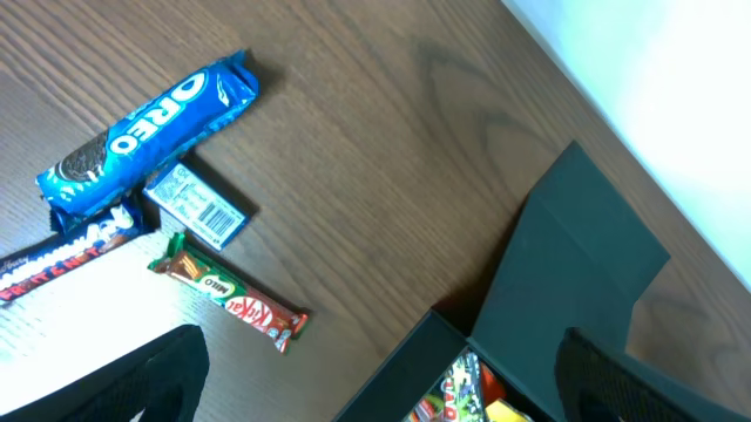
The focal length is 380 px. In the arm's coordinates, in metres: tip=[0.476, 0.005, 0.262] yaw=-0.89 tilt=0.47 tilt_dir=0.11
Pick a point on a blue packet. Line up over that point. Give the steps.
Blue packet: at (200, 106)
Where the gripper would land: (300, 227)
Gap right in the picture ≈ -0.078 m
Gap up in the picture ≈ 0.101 m
Picture right, in the arm's axes = (cos(yaw), sin(yaw)) = (cos(-0.89), sin(-0.89)) = (0.629, -0.777)
Picture up, in the arm's axes = (-sin(yaw), cos(yaw)) = (0.777, 0.629)
Move = gap right * picture right + gap up * picture up = -0.078 * (0.629, -0.777) + 0.101 * (0.777, 0.629) = (0.029, 0.124) m
Goal = tip + move = (0.476, 0.005) + (0.029, 0.124) = (0.505, 0.129) m
Distance to move = sqrt(0.029^2 + 0.124^2) = 0.127 m
Lined up before the move (within 0.02 m)? 0.127 >= 0.02, so no
